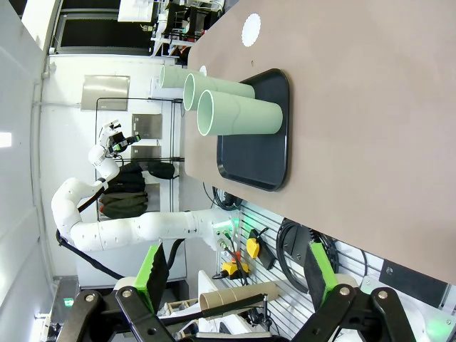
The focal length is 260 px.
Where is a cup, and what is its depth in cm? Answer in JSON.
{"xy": [225, 114], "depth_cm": 44.8}
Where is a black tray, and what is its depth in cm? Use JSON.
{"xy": [252, 159], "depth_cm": 63.3}
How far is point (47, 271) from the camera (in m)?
3.428
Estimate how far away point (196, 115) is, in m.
1.021
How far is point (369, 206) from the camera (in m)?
0.335
